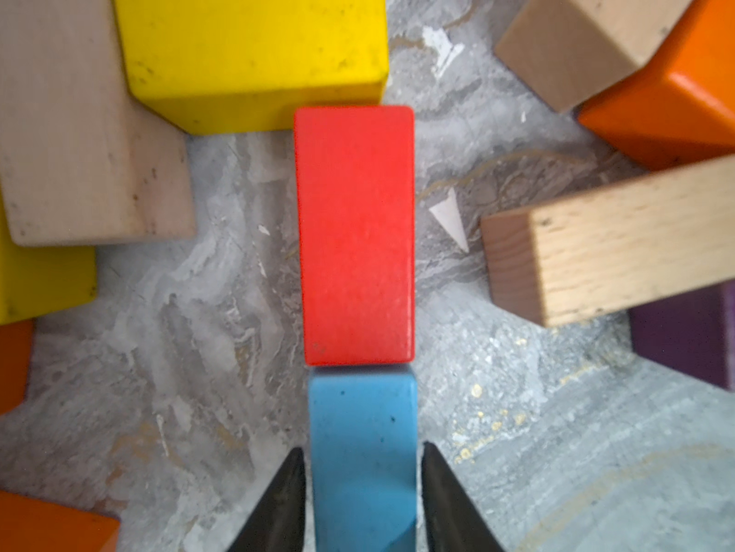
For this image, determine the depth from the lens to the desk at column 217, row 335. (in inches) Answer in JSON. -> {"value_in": 3.9}
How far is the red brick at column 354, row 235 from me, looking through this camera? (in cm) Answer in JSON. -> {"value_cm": 7.3}
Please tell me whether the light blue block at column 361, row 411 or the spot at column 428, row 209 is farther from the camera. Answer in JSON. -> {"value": "spot at column 428, row 209"}
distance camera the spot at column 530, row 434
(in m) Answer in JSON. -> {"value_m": 0.112}
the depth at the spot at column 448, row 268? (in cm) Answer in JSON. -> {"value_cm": 10.3}
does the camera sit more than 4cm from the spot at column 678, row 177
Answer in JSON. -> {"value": true}
